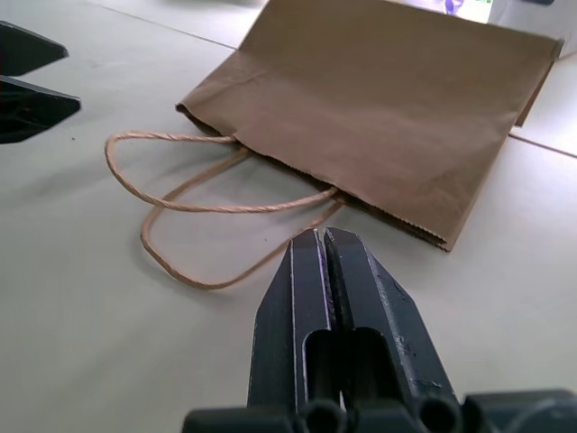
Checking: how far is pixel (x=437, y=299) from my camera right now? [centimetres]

14.9 cm

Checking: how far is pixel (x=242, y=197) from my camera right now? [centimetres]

19.3 cm

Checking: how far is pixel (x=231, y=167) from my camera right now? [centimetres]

21.2 cm

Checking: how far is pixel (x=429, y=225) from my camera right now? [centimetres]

16.8 cm

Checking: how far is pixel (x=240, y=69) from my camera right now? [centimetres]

26.1 cm

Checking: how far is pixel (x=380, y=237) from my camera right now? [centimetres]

17.2 cm

